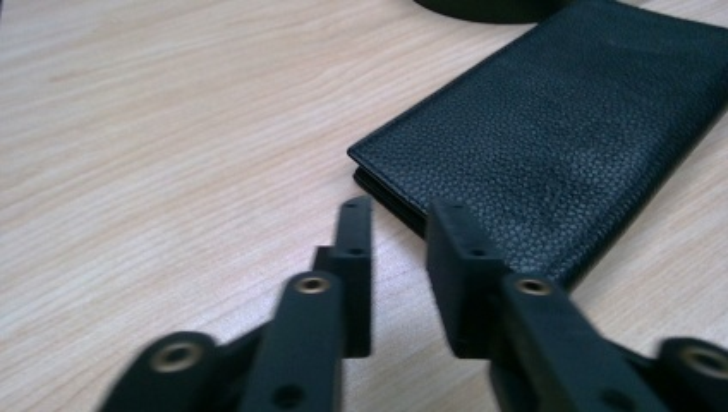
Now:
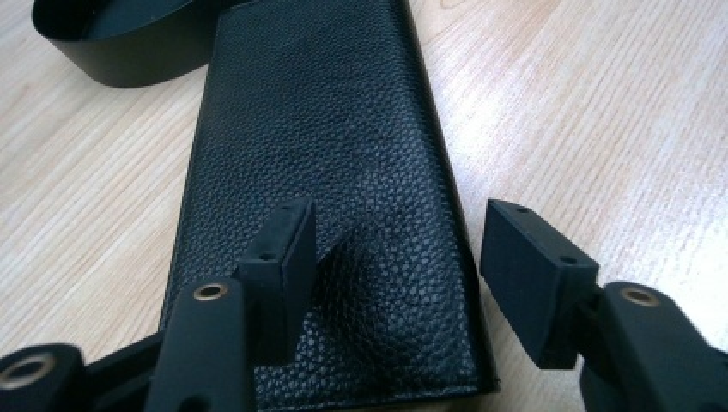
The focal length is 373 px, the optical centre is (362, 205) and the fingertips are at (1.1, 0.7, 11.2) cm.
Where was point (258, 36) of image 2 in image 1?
[599, 26]
